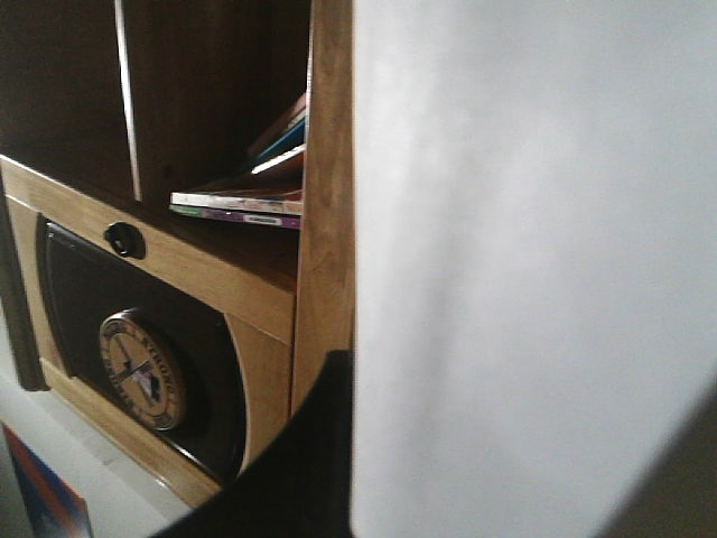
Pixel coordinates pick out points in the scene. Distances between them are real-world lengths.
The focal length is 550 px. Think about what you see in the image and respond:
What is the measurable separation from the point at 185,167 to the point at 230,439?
0.297m

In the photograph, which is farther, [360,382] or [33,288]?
[33,288]

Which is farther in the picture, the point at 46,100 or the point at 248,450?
the point at 46,100

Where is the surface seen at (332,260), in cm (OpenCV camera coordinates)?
(-1.9, 0.6, 42.8)

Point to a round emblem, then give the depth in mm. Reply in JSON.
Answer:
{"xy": [141, 370], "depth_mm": 653}

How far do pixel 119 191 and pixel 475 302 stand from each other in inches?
25.04

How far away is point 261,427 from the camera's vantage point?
566 millimetres

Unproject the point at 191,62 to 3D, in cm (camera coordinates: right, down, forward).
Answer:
(-16.9, -19.5, 57.2)

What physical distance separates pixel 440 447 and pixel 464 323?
0.058ft

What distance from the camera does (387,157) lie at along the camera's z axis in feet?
0.208

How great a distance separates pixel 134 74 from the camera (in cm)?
52.5

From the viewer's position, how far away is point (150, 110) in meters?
0.548

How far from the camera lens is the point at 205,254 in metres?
0.523

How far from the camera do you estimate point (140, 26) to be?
1.694ft

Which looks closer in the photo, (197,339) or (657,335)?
(657,335)

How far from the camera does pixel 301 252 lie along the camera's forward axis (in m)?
0.442

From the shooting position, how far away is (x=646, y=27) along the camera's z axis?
0.156ft

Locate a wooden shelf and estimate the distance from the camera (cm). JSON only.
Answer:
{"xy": [327, 169], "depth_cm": 40.0}
